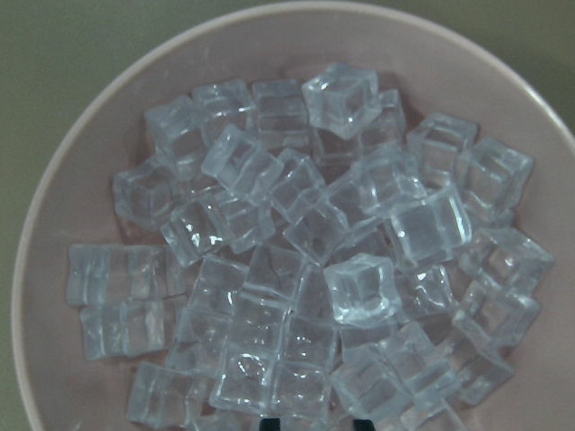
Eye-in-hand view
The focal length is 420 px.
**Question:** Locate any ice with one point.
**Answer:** <314, 261>

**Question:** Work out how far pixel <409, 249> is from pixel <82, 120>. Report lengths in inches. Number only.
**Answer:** 5.3

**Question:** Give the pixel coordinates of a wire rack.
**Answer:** Not in this picture.

